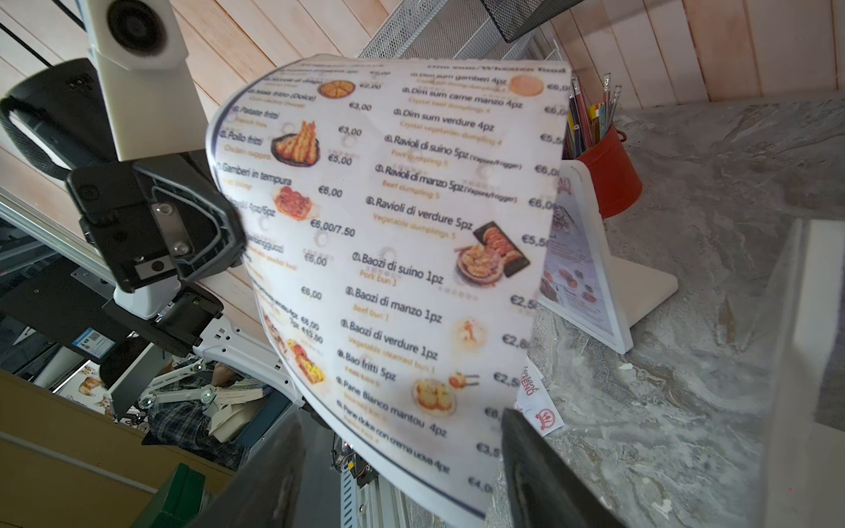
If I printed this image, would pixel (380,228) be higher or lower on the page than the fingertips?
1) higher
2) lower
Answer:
1
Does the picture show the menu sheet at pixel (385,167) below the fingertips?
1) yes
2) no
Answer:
2
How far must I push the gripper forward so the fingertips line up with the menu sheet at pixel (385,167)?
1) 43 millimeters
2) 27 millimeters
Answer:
1
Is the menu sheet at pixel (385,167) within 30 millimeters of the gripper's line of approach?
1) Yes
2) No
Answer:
2
